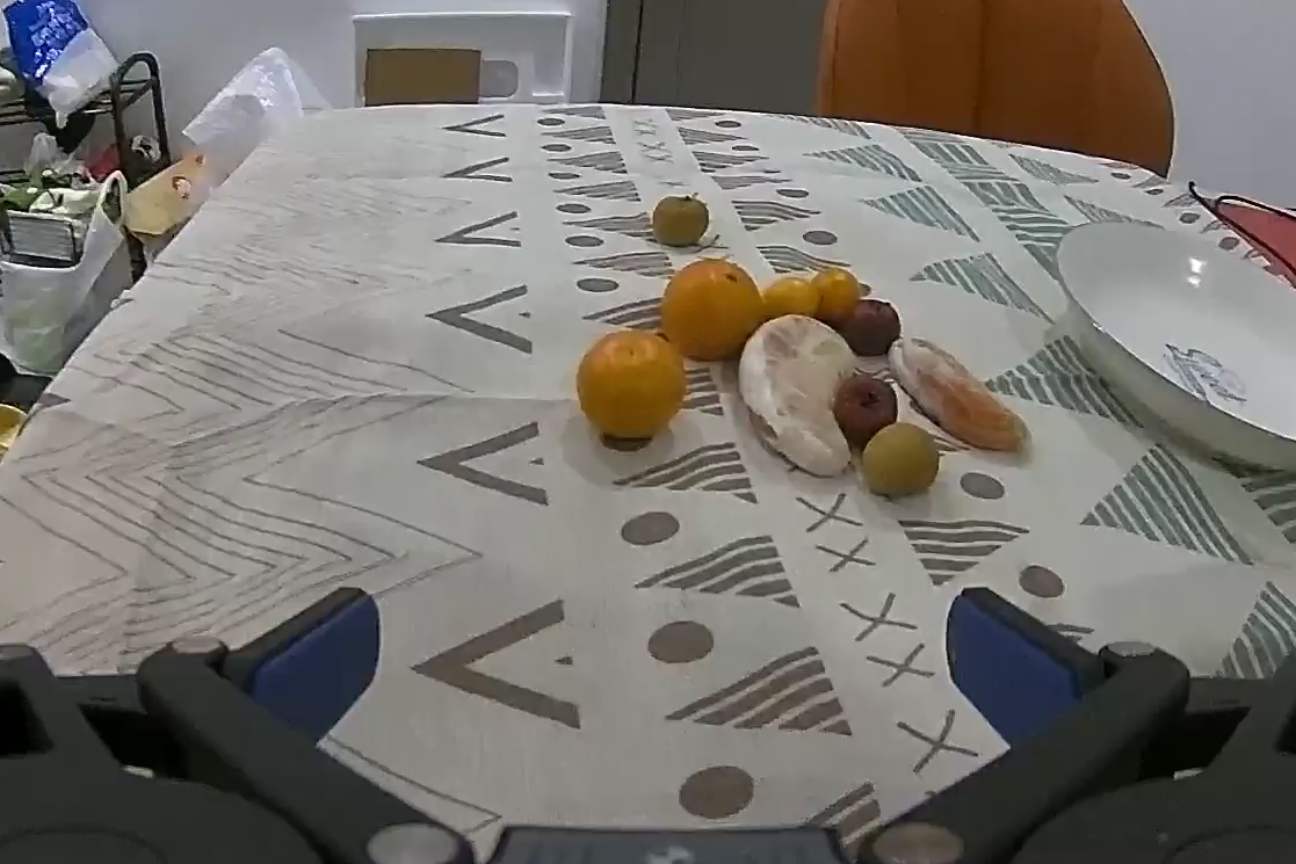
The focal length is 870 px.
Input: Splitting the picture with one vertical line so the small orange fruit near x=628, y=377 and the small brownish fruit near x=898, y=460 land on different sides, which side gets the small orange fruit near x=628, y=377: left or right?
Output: left
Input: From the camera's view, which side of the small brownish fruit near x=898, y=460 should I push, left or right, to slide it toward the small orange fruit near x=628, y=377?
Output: right
